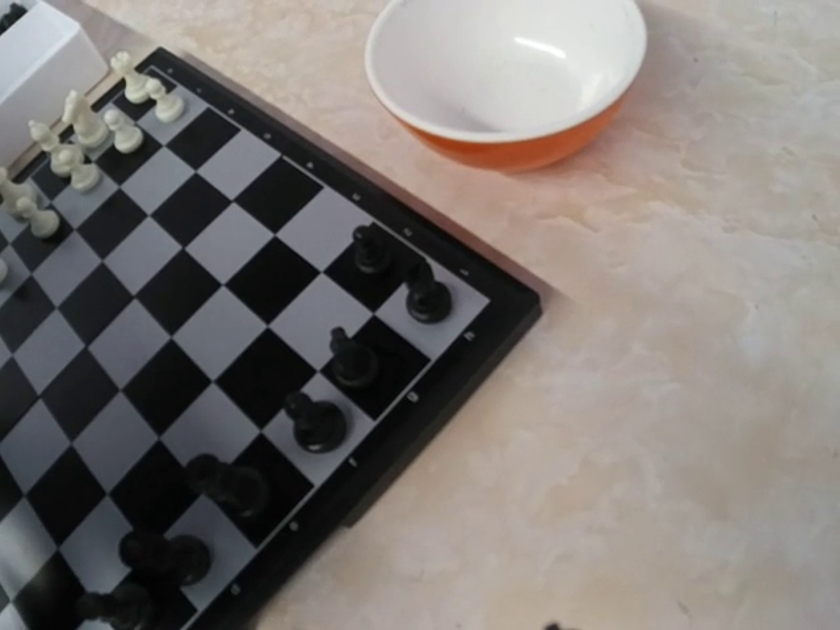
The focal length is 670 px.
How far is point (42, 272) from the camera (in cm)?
31.0
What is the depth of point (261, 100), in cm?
35.6
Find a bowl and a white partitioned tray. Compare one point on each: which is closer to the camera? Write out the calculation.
Bowl: pixel (503, 84), depth ≈ 31.2 cm
White partitioned tray: pixel (50, 59), depth ≈ 36.1 cm
Depths: 31.2 < 36.1
Closer: bowl
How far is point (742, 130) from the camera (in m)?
0.289
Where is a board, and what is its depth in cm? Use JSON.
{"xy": [190, 288], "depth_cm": 28.7}
